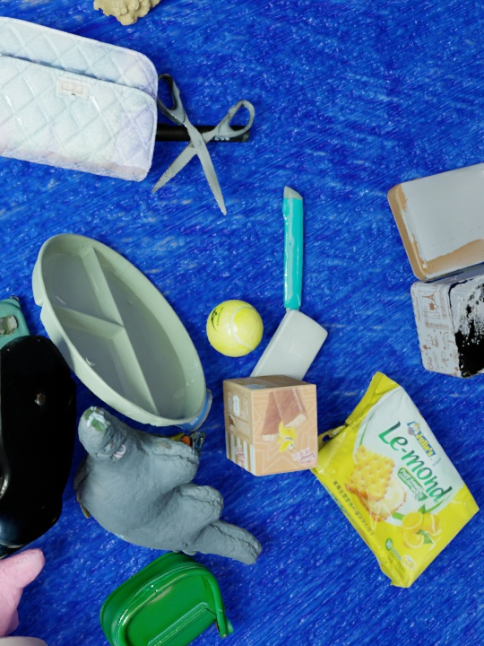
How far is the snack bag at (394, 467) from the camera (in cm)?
104.7
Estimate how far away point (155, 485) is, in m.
0.810
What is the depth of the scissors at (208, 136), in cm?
92.4
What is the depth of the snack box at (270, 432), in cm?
92.9
